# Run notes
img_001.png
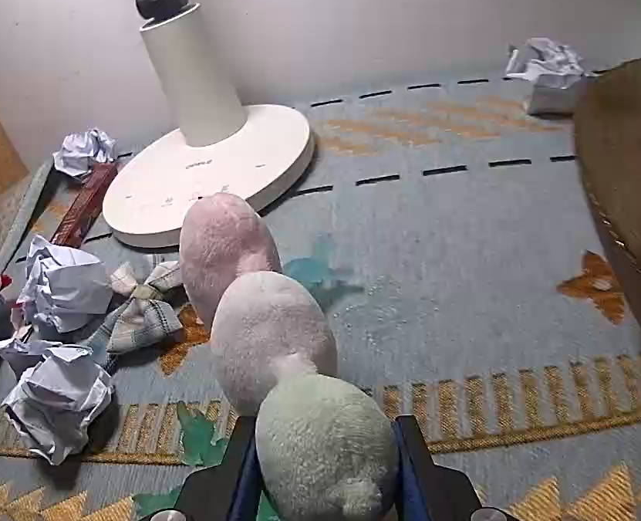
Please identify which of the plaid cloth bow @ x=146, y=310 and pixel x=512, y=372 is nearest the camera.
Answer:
pixel x=512, y=372
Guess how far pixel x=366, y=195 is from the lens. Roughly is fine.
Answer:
around 0.27 m
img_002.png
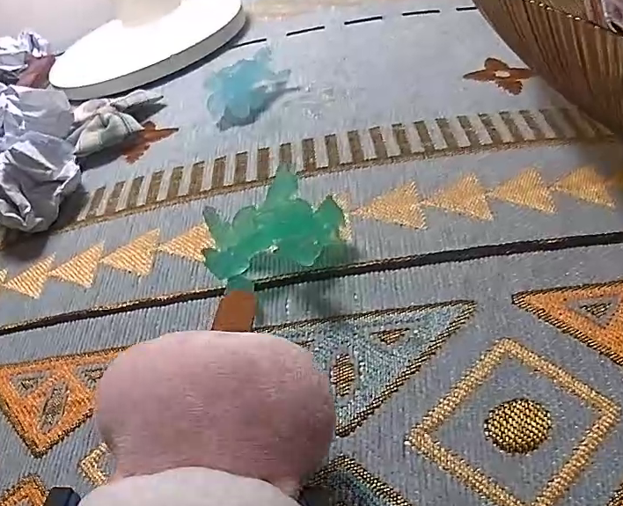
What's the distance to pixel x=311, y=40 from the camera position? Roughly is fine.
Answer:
around 0.34 m
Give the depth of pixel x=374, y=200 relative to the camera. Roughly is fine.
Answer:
around 0.21 m
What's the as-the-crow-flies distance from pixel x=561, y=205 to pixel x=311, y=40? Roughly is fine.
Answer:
around 0.21 m
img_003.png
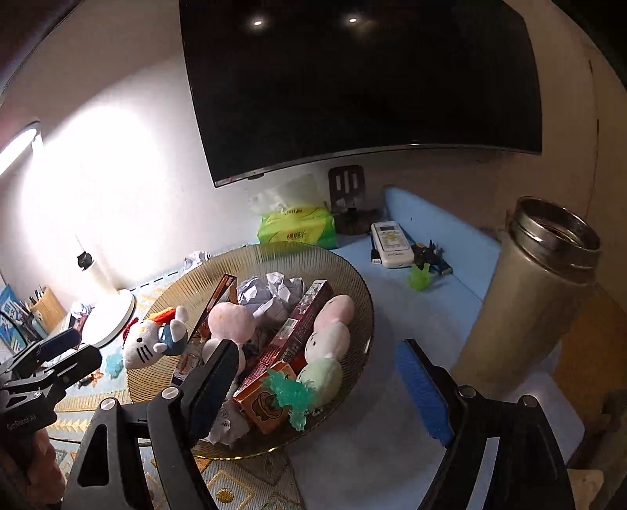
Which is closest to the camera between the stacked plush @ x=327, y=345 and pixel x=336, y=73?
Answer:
the stacked plush @ x=327, y=345
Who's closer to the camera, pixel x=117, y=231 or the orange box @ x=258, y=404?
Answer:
the orange box @ x=258, y=404
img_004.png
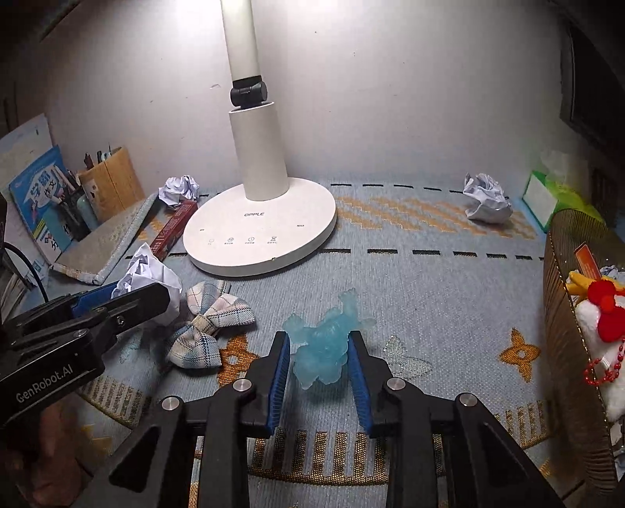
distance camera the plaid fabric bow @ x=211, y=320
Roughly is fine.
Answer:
around 0.14 m
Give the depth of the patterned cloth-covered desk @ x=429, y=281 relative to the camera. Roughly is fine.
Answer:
around 0.17 m
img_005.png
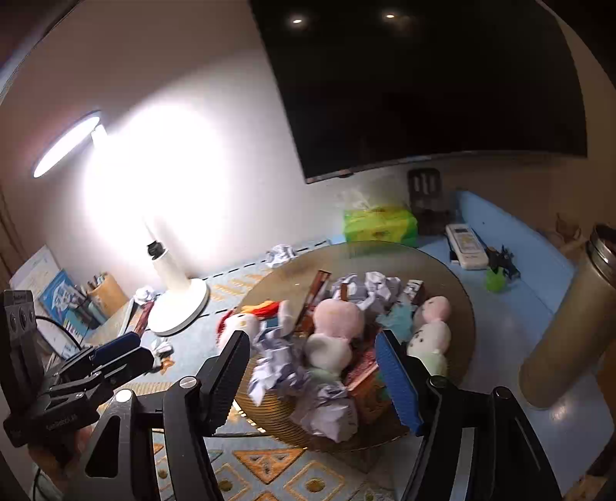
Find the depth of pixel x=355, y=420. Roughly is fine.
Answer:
around 0.16 m
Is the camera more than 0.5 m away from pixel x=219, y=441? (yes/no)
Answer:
no
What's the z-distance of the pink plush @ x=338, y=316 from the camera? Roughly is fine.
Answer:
around 0.23 m
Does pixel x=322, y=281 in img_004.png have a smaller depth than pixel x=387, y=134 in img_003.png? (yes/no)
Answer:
yes
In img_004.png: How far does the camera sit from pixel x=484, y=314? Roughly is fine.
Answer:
around 0.15 m
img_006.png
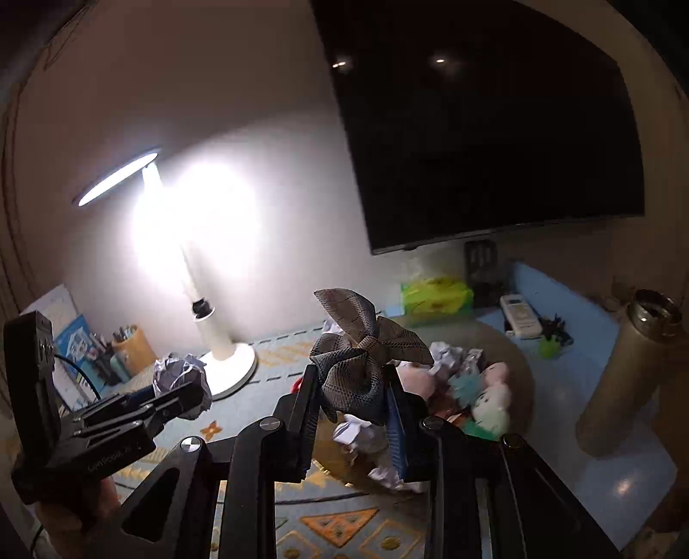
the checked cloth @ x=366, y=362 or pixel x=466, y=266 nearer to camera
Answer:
the checked cloth @ x=366, y=362
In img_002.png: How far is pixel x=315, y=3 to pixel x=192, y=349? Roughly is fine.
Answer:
around 0.35 m
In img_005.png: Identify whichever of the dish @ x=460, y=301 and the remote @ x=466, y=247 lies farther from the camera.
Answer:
the remote
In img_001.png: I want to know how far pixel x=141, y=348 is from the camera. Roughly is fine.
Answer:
around 0.23 m
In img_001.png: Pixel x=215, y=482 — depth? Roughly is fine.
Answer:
around 0.08 m
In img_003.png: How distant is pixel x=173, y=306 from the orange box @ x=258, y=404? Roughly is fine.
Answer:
around 0.19 m
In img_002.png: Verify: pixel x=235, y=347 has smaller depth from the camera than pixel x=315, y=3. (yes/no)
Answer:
yes
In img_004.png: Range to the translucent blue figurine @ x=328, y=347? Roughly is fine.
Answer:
around 0.11 m
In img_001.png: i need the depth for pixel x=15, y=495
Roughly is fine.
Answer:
around 0.17 m
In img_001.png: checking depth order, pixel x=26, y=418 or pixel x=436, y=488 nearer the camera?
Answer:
pixel x=436, y=488
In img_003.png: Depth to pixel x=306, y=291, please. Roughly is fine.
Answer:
around 0.28 m
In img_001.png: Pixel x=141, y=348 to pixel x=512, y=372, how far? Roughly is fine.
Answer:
around 0.17 m
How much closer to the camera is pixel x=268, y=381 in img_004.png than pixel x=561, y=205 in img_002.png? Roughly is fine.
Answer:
0.11 m
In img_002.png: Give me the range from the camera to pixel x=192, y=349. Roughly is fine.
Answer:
around 0.11 m
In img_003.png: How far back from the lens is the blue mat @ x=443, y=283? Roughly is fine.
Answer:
around 0.32 m
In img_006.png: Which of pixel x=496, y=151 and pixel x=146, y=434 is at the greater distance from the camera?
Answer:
pixel x=496, y=151
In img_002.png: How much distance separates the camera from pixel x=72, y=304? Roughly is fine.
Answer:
around 0.20 m
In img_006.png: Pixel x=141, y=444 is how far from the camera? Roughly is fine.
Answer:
around 0.10 m
